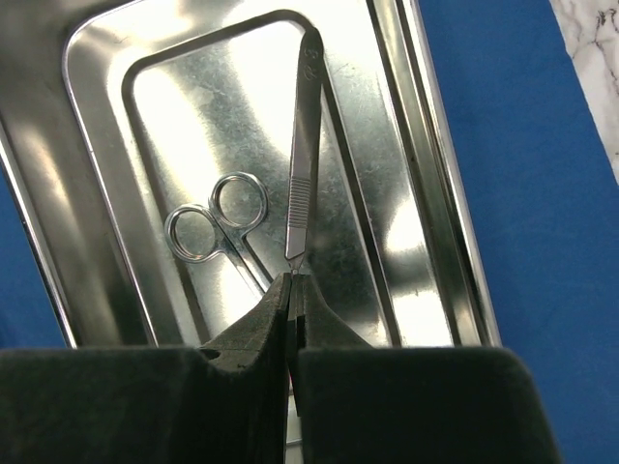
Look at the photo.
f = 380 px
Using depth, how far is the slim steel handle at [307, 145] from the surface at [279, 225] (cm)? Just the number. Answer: 4.6
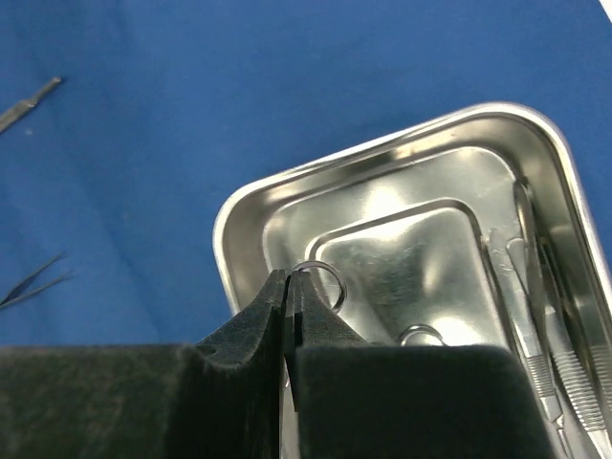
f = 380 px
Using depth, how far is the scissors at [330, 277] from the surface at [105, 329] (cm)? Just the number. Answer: 15.6
